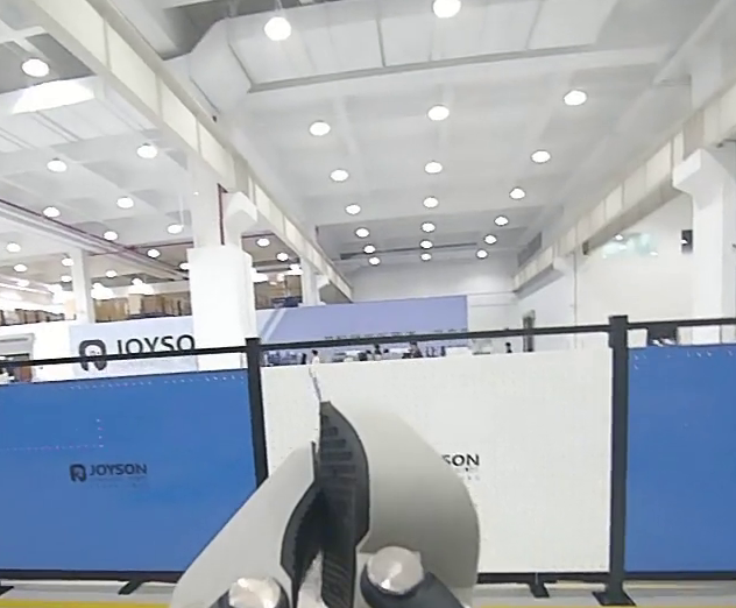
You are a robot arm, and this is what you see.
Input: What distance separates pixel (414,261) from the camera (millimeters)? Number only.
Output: 6607
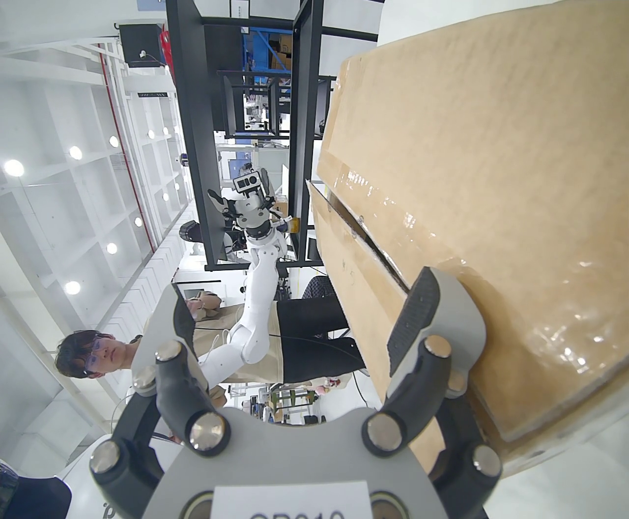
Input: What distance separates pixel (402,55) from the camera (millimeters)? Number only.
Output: 138
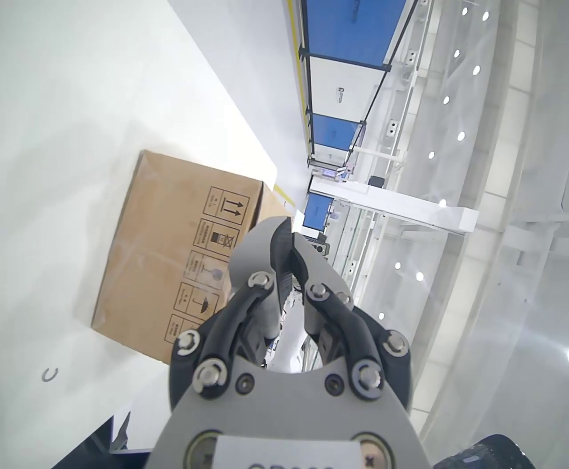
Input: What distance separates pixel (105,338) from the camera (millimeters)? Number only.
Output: 276
